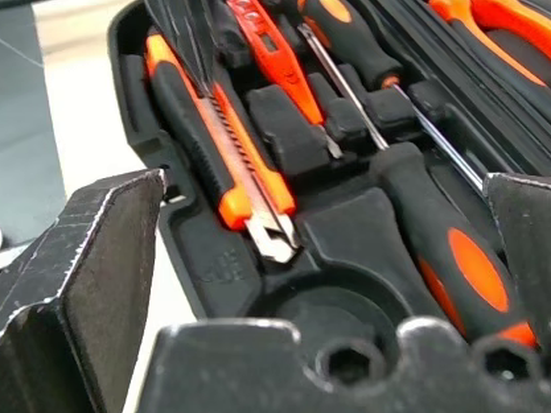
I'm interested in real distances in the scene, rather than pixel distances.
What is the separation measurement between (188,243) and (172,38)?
0.097 meters

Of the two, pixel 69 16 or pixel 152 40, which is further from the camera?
pixel 69 16

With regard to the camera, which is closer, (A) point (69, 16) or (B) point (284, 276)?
(B) point (284, 276)

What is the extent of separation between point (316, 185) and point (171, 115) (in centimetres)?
7.3

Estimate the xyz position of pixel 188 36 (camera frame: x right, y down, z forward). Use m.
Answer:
(-0.039, -0.077, 0.231)

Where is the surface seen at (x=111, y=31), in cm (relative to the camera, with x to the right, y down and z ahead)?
(-8.6, -9.2, 26.8)

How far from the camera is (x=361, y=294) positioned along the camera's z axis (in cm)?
19.3

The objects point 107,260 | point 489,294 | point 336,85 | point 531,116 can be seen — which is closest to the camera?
point 107,260

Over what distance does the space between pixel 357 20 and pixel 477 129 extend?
9.0 centimetres

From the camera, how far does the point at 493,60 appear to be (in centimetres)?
23.6

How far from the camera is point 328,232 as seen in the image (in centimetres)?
19.7

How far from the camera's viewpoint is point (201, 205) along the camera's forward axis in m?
0.209

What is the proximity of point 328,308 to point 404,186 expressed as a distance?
0.057 m

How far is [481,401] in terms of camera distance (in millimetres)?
47

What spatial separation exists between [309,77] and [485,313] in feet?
0.447

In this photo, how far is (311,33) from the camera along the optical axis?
26.4 cm

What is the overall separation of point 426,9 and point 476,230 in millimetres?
127

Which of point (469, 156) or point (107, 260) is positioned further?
point (469, 156)

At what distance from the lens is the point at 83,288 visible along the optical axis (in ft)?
0.212

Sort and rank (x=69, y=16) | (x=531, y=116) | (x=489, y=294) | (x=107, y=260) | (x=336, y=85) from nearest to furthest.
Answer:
(x=107, y=260) → (x=489, y=294) → (x=531, y=116) → (x=336, y=85) → (x=69, y=16)

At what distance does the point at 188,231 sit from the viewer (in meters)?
0.202

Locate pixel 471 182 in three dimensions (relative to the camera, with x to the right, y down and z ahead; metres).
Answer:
(0.081, -0.010, 0.213)

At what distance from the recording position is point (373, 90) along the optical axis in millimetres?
246
